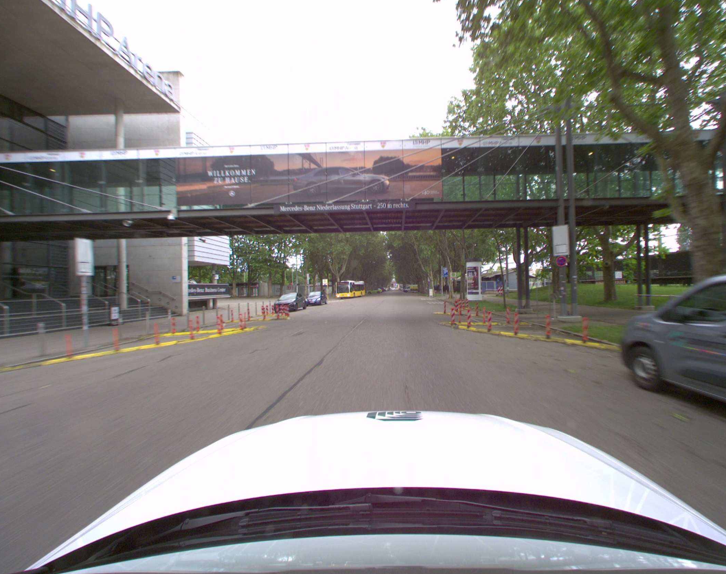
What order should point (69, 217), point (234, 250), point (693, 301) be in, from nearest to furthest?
1. point (693, 301)
2. point (69, 217)
3. point (234, 250)

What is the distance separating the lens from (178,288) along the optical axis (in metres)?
25.1

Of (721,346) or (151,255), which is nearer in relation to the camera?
(721,346)

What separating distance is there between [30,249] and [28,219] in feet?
46.1

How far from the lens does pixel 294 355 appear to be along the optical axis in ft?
26.0

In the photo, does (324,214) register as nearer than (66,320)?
Yes

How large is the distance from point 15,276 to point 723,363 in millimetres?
32040

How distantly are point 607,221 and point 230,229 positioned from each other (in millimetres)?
21225

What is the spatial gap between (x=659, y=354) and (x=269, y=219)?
1551cm

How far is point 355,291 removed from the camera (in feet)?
198

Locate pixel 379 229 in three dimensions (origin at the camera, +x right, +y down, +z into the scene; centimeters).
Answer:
(101, -327, 1913)

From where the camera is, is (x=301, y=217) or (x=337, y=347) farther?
(x=301, y=217)

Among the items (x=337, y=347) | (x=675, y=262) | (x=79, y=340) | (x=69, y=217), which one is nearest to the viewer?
(x=337, y=347)

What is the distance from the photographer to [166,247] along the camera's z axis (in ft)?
82.6

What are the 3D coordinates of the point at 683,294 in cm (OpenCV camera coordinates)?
(440, 10, 421)

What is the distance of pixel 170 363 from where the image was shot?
8.15 metres

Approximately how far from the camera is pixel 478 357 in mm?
7022

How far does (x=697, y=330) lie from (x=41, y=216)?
21840mm

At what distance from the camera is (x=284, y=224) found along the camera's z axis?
18244 millimetres

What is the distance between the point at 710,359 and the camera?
366cm

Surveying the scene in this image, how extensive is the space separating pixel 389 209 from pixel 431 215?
3.16 m

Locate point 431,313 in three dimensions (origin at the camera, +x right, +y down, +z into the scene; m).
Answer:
(4.14, 1.54, 19.47)

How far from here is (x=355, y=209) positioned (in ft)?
46.2
